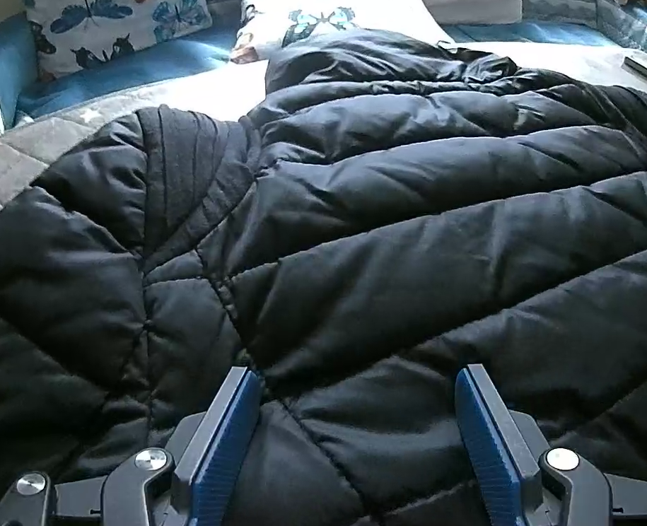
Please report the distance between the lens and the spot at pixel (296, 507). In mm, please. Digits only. 98
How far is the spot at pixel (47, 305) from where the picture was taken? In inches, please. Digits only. 4.8
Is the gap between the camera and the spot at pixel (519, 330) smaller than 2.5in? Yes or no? No
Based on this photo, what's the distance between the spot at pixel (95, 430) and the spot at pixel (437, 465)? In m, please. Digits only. 0.102
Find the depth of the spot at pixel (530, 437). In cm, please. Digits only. 8.0
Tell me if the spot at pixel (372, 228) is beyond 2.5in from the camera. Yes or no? Yes
